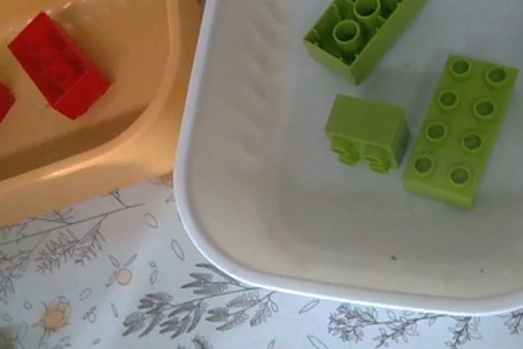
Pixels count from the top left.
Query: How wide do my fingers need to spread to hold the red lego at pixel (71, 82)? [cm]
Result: 3.6 cm
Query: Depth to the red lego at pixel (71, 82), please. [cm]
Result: 30.1 cm
